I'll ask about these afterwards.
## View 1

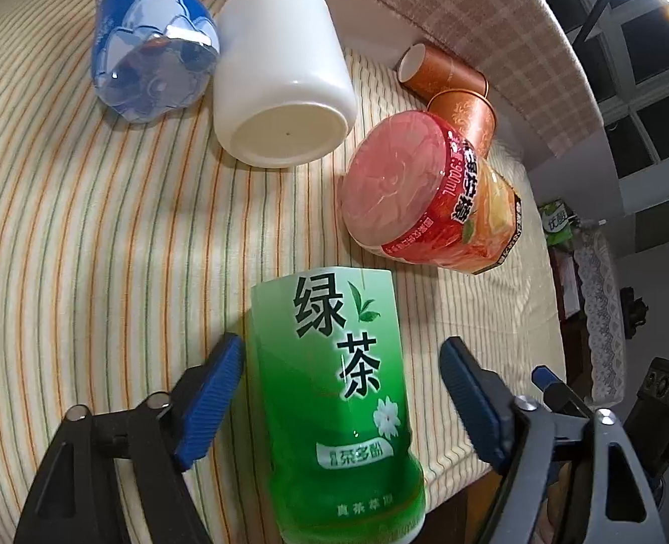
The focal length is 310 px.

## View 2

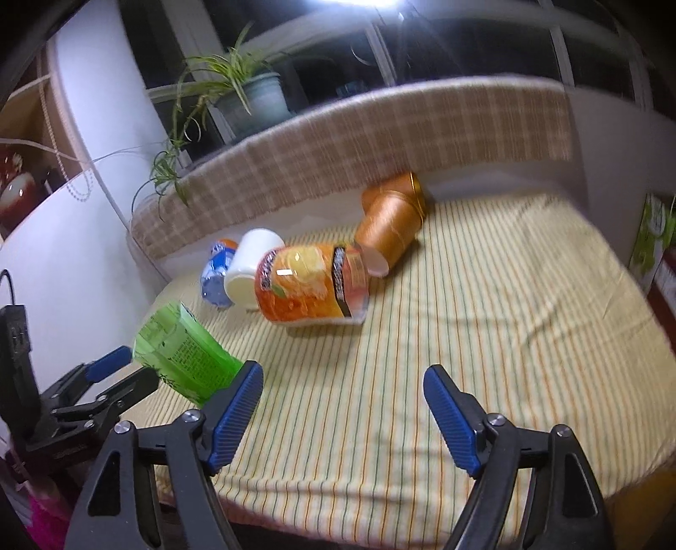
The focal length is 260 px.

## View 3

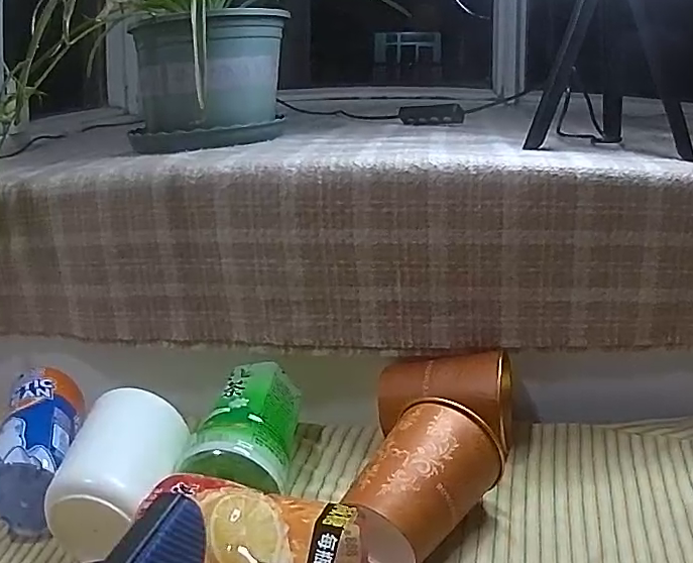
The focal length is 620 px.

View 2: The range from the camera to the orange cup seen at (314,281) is 22.4 centimetres.
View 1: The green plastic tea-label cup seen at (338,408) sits 9.6 centimetres from the camera.
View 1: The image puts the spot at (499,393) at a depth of 7.9 centimetres.
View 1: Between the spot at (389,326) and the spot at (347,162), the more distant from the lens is the spot at (347,162).
